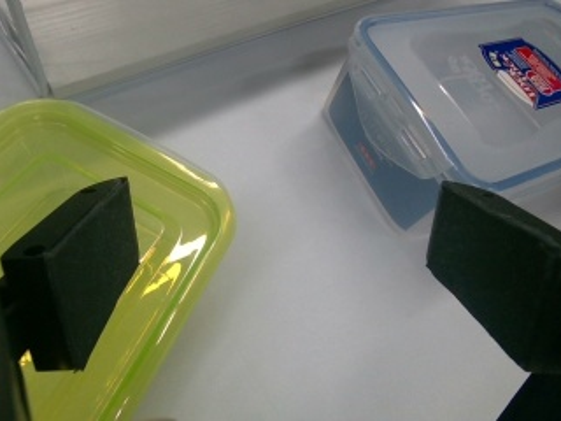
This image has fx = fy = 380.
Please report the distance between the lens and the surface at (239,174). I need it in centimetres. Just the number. 22.7
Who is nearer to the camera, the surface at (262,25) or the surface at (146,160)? surface at (146,160)
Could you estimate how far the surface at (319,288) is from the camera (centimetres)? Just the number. 20.7
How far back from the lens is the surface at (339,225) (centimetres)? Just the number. 23.0
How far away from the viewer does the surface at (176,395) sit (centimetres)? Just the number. 16.2
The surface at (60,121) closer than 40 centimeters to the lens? yes
